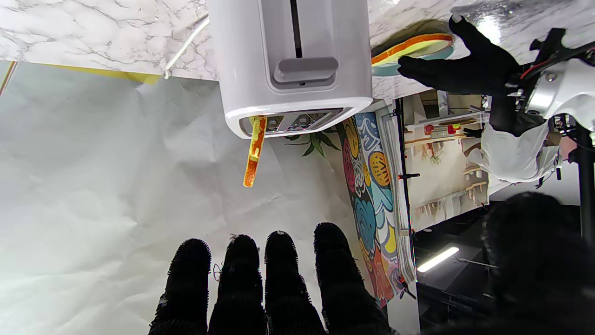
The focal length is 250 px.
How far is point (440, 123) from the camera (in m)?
2.52
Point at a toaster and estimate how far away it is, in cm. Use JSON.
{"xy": [293, 56], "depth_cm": 19.0}
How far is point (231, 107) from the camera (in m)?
0.20
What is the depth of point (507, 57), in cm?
37.0
